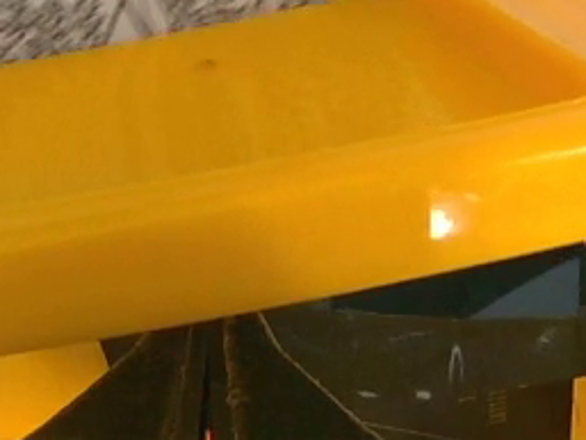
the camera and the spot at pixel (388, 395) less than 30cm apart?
yes
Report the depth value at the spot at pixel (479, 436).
About 15.1cm.
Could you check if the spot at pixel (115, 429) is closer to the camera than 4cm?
no
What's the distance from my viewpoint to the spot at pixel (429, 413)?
Roughly 14.6cm.
